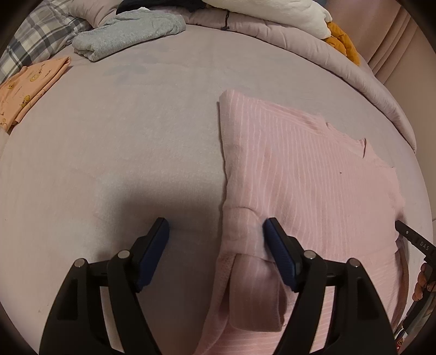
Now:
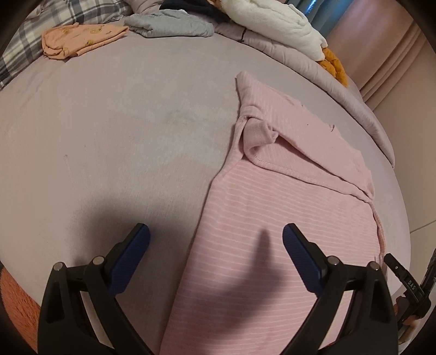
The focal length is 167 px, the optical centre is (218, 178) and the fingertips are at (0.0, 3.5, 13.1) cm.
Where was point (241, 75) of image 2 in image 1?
[226, 98]
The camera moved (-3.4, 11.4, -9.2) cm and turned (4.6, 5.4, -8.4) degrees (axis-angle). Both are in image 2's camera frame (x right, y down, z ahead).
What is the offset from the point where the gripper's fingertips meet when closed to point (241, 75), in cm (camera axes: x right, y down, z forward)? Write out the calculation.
Same point in image 1: (226, 98)
Lens distortion: too large to triangulate
Depth ≈ 25.7 cm
Right of the camera ≈ 4.0 cm
Down from the camera ≈ -18.4 cm
Offset = (right, down, depth) - fingertips = (4.0, -18.4, 25.7) - (0.0, 3.5, 13.1) = (4.0, -21.9, 12.6) cm
Between the fingers? no
